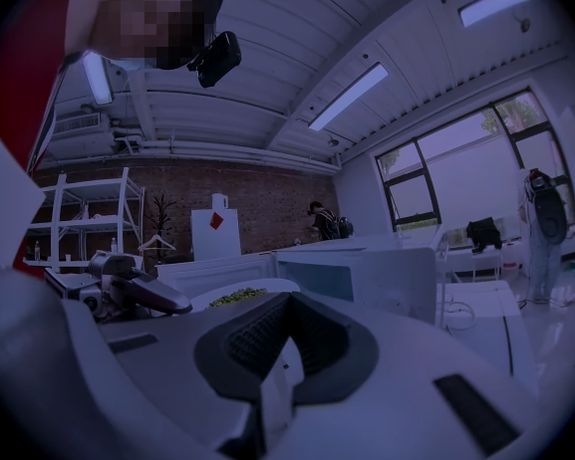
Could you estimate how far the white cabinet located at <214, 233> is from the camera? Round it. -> Close to 1.6 metres.
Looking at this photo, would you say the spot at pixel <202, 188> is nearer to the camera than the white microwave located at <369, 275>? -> Nope
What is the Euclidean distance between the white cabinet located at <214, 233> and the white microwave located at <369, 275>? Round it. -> They're about 1.6 metres apart.
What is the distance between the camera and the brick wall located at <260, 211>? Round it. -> The camera is 2.5 metres from the brick wall located at <260, 211>.
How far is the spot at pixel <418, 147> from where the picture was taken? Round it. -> 2.0 metres or so.
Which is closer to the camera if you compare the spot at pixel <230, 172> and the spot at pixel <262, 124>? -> The spot at pixel <262, 124>, it seems.
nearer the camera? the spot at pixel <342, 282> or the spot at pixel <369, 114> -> The spot at pixel <342, 282> is in front.
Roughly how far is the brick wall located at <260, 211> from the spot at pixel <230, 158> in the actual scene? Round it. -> Somewhere around 1.0 metres.
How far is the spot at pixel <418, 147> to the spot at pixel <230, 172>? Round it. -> The distance is about 3.4 metres.
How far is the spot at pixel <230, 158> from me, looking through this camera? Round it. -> Roughly 2.2 metres from the viewpoint.
